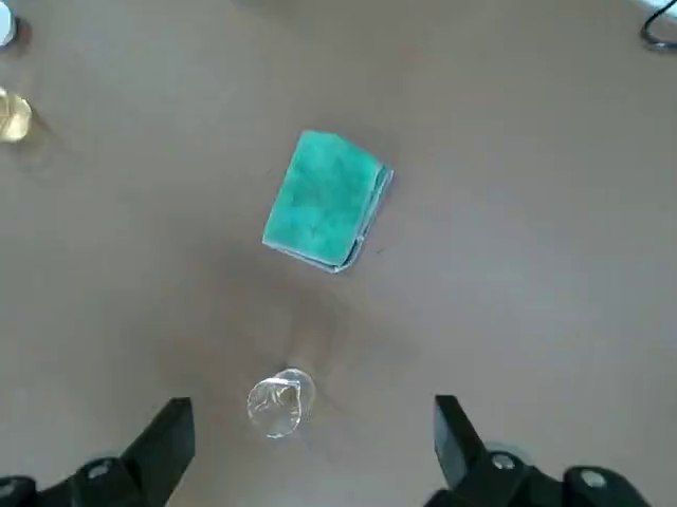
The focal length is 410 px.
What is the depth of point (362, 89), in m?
0.495
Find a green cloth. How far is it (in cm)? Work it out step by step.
Position in the image: (323, 211)
Edges: (303, 259), (351, 144)
Span in the image = sqrt((351 - 303)^2 + (259 - 144)^2) = 125 px
True span ≈ 14.5 cm
Distance = focal length * true span / span in the image = 410 * 14.5 / 125 = 47.6 cm
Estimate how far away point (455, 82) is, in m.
0.474
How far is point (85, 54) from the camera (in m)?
0.575
